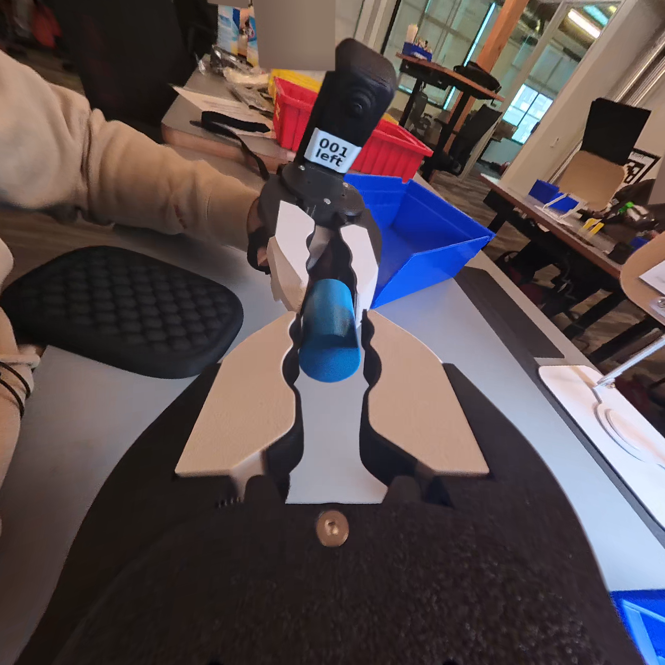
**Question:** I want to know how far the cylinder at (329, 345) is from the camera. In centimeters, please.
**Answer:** 12.7 cm

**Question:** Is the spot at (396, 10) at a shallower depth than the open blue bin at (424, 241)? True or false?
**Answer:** False

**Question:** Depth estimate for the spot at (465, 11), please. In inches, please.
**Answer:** 190.0 in

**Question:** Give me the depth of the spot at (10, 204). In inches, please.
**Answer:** 10.2 in

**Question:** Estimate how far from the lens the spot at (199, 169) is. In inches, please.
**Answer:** 11.8 in

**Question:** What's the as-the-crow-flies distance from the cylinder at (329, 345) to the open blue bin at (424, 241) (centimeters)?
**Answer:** 53.6 cm

